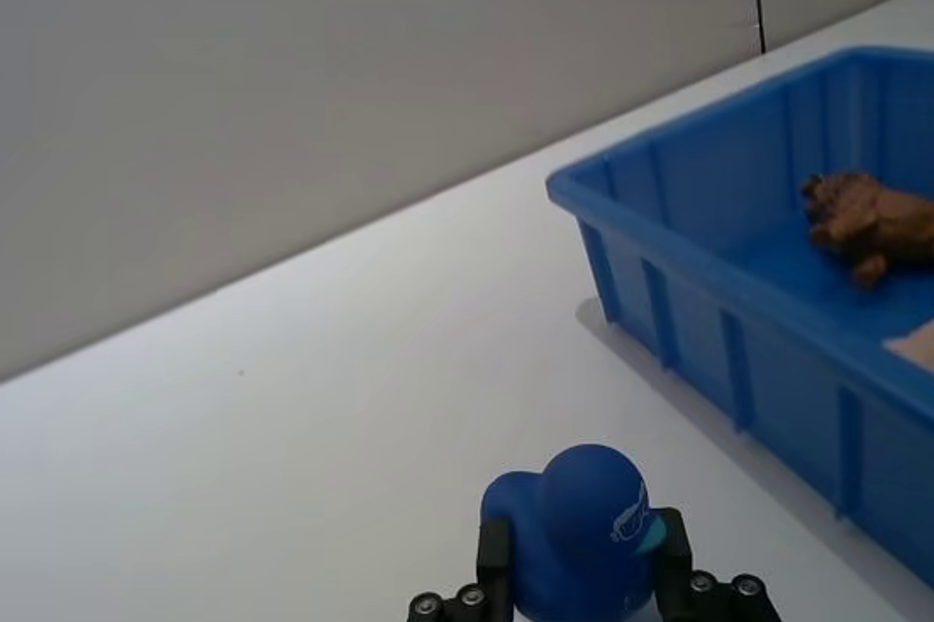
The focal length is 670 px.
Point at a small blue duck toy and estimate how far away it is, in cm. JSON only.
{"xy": [585, 524], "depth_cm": 14.8}
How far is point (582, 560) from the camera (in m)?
0.152
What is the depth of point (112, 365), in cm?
39.4
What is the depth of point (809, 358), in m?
0.154
